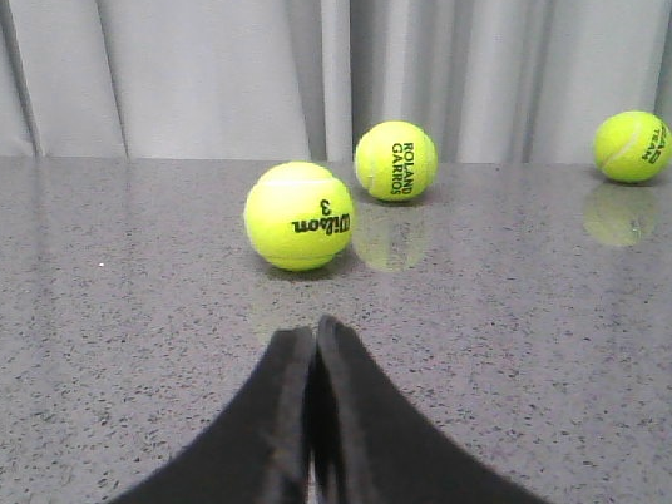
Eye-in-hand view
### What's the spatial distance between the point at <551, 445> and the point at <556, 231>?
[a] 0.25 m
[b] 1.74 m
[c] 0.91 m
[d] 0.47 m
a

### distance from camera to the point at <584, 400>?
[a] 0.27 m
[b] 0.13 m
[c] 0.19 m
a

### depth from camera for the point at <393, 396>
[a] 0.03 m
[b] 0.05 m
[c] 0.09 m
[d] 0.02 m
c

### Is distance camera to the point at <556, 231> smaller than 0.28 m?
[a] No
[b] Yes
a

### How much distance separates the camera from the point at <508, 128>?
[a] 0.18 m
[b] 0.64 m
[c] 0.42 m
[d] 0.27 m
b

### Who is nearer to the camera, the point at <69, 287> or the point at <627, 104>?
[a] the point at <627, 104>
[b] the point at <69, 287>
b

